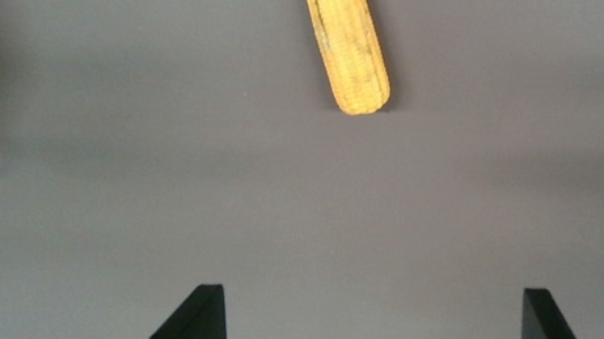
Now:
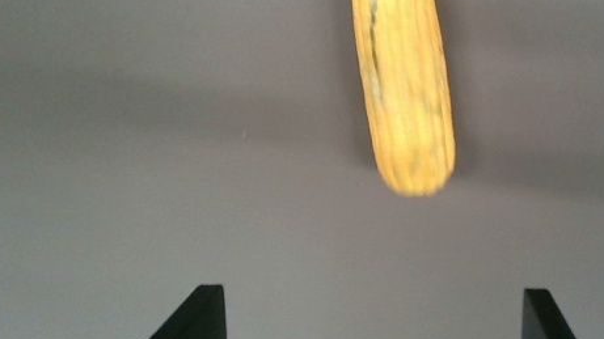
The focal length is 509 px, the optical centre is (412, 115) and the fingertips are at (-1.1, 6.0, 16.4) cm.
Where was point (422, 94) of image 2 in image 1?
[355, 40]
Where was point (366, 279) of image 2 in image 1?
[342, 199]
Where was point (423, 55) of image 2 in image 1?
[353, 13]
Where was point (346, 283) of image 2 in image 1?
[328, 204]
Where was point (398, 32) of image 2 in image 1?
out of view
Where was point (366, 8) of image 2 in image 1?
out of view
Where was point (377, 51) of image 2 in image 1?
[321, 13]
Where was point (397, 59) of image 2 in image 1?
[335, 17]
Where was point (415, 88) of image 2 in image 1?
[350, 36]
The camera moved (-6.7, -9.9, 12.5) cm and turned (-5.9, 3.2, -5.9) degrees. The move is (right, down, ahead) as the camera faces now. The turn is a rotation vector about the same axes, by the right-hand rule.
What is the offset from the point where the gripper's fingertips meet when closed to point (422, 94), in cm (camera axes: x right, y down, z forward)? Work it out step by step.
Same point in image 1: (355, 40)
Lens distortion: small
With the camera's turn undone = (355, 40) rotated by (5.9, -3.2, 5.9) degrees = (336, -22)
Shift in y = -22 - 94 = -116 px
Pixels from centre = -22 - 115 = -137 px
Depth = (focal length * move down - pixels from centre * move ahead) / shift = (509 * (-9.9) - (-137) * 12.5) / (-116) = (-5039.1 - (-1712.5)) / (-116) = -3326.6 / (-116) = 28.7 cm
Right of the camera = (x - centre x) * depth / focal length = (422 - 412) * 28.7 / 509 = 0.6 cm
Down from the camera = (y - centre y) * depth / focal length = (94 - 115) * 28.7 / 509 = -1.2 cm
From the fingertips = (right, down, depth) - fingertips = (0.6, -1.2, 28.7) - (-1.1, 6.0, 16.4) = (1.7, -7.2, 12.3) cm
Is that point where the fingertips would close? no
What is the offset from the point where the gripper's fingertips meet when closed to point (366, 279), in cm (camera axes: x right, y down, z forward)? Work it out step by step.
Same point in image 1: (342, 199)
Lens distortion: small
With the camera's turn undone = (342, 199) rotated by (5.9, -3.2, 5.9) degrees = (308, 137)
Shift in y = 137 - 279 = -142 px
Pixels from centre = 137 - 115 = 22 px
Depth = (focal length * move down - pixels from centre * move ahead) / shift = (509 * (-9.9) - 22 * 12.5) / (-142) = (-5039.1 - 275) / (-142) = -5314.1 / (-142) = 37.4 cm
Right of the camera = (x - centre x) * depth / focal length = (366 - 412) * 37.4 / 509 = -3.4 cm
Down from the camera = (y - centre y) * depth / focal length = (279 - 115) * 37.4 / 509 = 12.1 cm
From the fingertips = (right, down, depth) - fingertips = (-3.4, 12.1, 37.4) - (-1.1, 6.0, 16.4) = (-2.3, 6.1, 21.0) cm
Is that point where the fingertips would close? no
